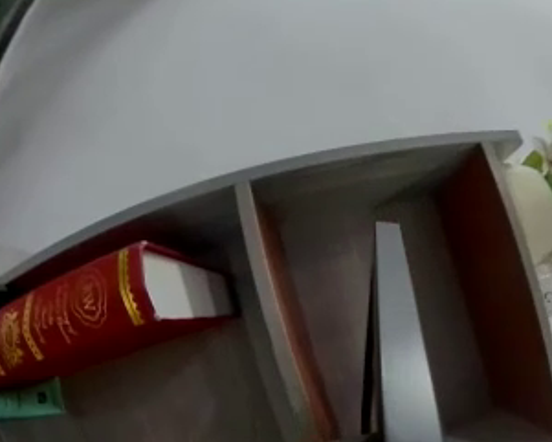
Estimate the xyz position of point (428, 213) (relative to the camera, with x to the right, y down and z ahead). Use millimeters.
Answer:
(175, -16, 297)

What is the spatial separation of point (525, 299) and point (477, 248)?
0.07 m

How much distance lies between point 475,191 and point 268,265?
0.20 m

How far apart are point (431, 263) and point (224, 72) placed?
0.39 metres

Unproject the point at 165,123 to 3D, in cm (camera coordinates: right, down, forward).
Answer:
(-15.4, -13.5, 40.6)

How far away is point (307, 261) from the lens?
305 mm

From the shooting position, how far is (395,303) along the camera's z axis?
101mm

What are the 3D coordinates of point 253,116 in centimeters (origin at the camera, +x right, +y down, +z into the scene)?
(-3.3, -13.8, 38.8)

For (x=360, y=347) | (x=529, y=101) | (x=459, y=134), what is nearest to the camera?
(x=459, y=134)

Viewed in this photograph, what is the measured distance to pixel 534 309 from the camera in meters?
0.15

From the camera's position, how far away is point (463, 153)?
0.706ft

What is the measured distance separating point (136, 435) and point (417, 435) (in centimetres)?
36.8

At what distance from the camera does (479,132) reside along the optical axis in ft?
0.67

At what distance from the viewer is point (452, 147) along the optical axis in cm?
20.8

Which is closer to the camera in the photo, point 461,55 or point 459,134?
point 459,134

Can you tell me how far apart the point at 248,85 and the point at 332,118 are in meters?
0.13

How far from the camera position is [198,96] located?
41.3cm

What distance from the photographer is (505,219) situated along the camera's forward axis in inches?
7.13

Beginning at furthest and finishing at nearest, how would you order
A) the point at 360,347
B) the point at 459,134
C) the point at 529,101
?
the point at 529,101 > the point at 360,347 > the point at 459,134

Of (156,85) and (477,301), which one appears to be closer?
(477,301)

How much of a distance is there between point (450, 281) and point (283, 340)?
0.22m

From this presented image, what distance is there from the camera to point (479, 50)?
398 mm

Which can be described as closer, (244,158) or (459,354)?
(459,354)
